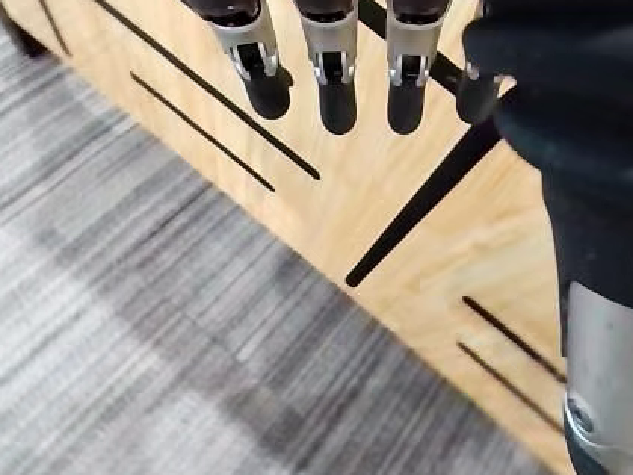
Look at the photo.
> Range to the point at x=278, y=400? (Unit: cm) Answer in JSON.
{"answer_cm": 65.9}
> Roughly how far is the point at x=476, y=439 from the point at x=393, y=315 in the actual scene? (Unit: cm) Answer in JSON.
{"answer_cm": 23.1}
> Give the depth of the point at x=393, y=315 relative to the camera. (Unit: cm) Answer in JSON.
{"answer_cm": 65.2}
> Camera-wise, the point at x=458, y=321 or the point at x=97, y=295, which is closer? Answer in JSON.
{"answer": "point at x=458, y=321"}
> Is the gap between the camera and the point at x=476, y=439 smaller than 100 cm? Answer in JSON.
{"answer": true}
